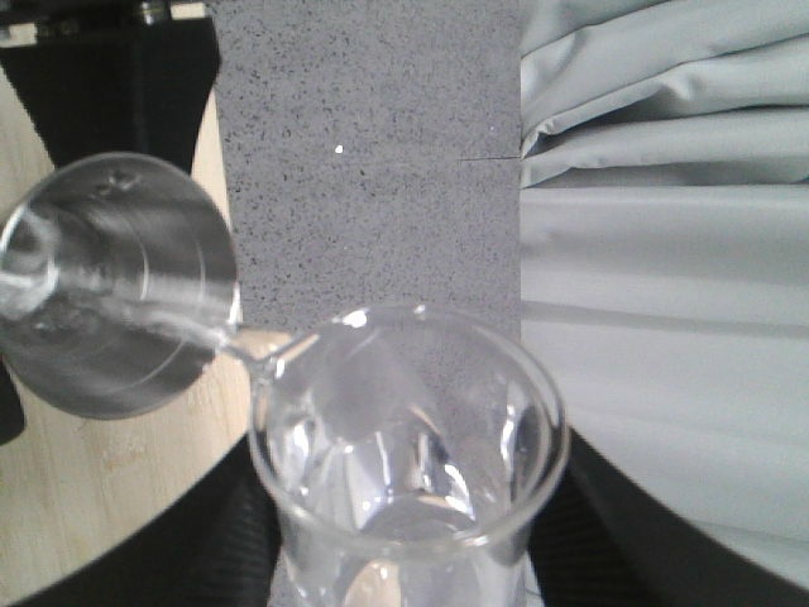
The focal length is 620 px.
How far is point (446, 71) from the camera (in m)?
0.453
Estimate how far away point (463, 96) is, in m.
0.473
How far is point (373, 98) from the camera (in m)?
0.393
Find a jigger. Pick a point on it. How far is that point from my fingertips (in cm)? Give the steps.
Where the fingertips would meet: pixel (413, 458), depth ≈ 11.7 cm
Jigger: pixel (116, 243), depth ≈ 12.3 cm
Ahead = object depth − fingertip depth = 12.3 − 11.7 = 0.6 cm
Right of the fingertips ≈ -5.9 cm
Down from the fingertips ≈ -4.1 cm
Total distance = √(ahead² + right² + down²) = √(0.6² + (-5.9)² + (-4.1)²) = 7.2 cm
